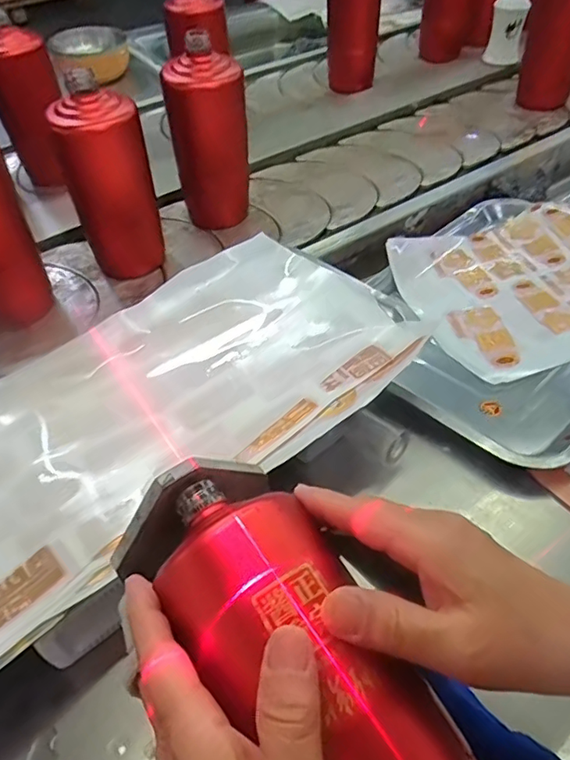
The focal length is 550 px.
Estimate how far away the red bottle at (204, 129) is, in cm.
59.6
